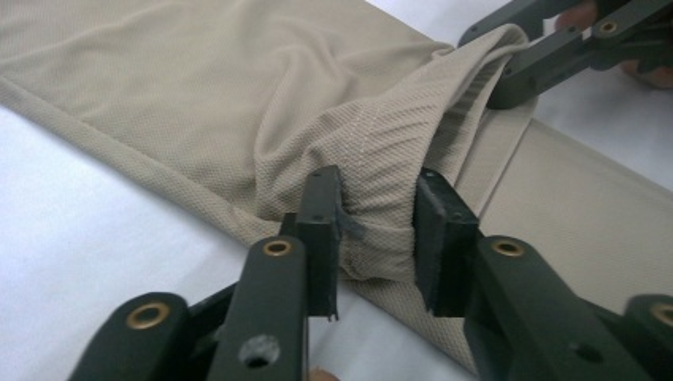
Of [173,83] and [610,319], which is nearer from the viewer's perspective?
[610,319]

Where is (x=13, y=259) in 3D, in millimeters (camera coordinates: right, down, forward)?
(-111, 24, 117)

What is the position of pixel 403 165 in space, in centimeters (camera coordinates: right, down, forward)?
(1.9, -0.7, 9.7)

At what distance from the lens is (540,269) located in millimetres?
63

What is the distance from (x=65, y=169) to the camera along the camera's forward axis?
0.138 meters

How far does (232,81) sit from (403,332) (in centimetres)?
13.4

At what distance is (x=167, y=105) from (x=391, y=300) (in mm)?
127

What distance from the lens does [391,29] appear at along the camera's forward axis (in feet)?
0.653

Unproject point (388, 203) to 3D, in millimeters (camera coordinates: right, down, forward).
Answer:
(15, 4, 98)

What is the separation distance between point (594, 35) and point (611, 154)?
0.060m

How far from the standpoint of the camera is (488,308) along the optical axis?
0.067m

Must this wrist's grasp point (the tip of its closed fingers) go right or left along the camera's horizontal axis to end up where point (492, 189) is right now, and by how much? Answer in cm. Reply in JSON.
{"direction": "right", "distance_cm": 5.6}

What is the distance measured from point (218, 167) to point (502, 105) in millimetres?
138

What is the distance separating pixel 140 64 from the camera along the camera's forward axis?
16.7cm

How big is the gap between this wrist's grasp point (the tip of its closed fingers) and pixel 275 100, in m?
0.071

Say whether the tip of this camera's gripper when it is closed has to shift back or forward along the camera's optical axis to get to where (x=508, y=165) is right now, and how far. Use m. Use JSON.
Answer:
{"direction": "forward", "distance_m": 0.045}

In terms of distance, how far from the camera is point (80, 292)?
114 mm

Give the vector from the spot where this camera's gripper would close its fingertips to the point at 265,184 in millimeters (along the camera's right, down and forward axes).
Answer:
(-36, -4, 15)

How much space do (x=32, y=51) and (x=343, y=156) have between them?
0.165m

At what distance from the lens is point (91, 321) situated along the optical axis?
0.110 meters

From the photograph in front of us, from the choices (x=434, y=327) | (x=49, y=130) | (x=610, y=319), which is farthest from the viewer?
(x=49, y=130)

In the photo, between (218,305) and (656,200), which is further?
(656,200)

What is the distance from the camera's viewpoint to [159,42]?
17.6 cm

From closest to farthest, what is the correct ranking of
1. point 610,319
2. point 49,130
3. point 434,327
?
point 610,319
point 434,327
point 49,130

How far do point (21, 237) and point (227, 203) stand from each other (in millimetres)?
74

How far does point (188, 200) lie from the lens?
0.133 metres

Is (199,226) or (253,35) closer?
(199,226)
